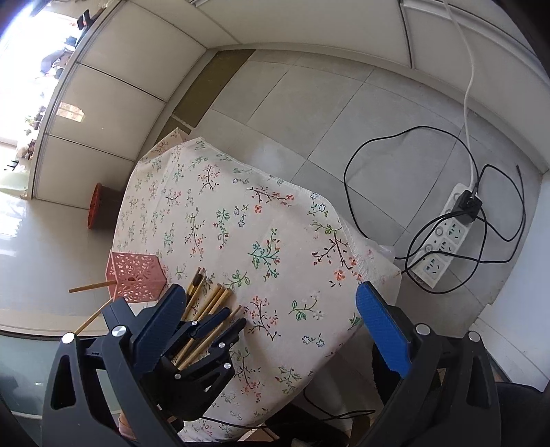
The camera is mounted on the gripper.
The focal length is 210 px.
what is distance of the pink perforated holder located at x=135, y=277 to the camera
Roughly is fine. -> 30 cm
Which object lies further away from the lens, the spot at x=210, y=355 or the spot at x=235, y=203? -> the spot at x=235, y=203
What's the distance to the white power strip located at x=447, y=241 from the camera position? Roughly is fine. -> 30 cm
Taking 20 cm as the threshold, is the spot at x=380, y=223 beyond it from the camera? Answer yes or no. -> yes
